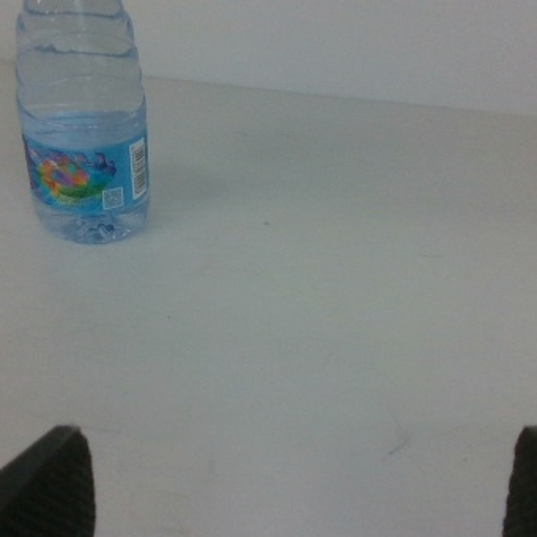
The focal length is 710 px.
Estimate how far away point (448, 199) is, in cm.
47.9
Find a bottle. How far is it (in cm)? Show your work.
Pixel: (81, 96)
Opposite edges: (20, 124), (146, 117)
Size in pixels = √((146 - 20)² + (124 - 117)²) = 126 px
Physical size ≈ 6.4 cm
Distance from the camera = focal length · physical size / size in pixels = 710 · 6.4 / 126 = 36.1 cm
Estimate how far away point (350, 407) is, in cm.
32.0
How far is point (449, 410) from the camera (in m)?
0.323
